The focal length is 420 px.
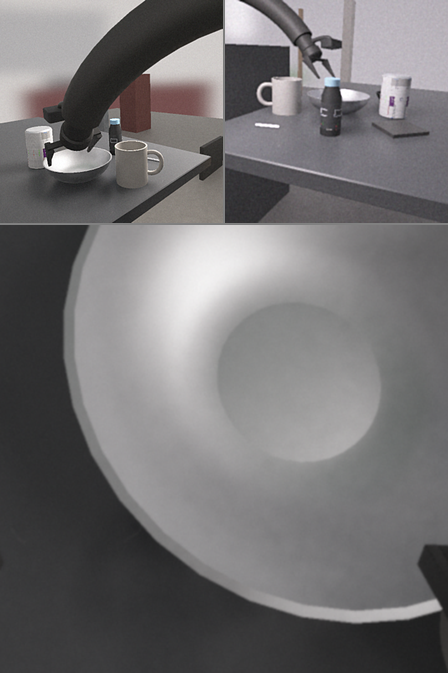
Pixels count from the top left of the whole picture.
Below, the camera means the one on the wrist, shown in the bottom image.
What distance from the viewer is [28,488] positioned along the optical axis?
156 mm

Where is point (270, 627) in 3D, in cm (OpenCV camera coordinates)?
(1.7, 6.8, 15.9)

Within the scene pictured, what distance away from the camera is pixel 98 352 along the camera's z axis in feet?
0.437

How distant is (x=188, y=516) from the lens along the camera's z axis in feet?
0.440

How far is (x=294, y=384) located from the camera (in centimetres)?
17.4

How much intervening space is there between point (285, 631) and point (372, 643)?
3.4cm

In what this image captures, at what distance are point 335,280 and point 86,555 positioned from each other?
6.04 inches

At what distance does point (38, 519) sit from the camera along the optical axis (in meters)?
0.154

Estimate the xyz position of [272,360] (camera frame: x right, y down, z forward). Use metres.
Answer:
(0.020, -0.036, 0.175)

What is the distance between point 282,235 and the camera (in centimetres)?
17.5

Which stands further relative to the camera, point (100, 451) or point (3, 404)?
point (3, 404)

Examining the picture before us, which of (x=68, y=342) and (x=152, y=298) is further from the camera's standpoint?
(x=152, y=298)

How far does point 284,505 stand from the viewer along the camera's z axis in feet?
0.522

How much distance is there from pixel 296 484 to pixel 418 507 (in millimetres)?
44

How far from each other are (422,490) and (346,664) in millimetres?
71

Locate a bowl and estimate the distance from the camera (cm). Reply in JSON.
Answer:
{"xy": [335, 400], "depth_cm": 17.6}

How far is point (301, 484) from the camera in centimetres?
16.6
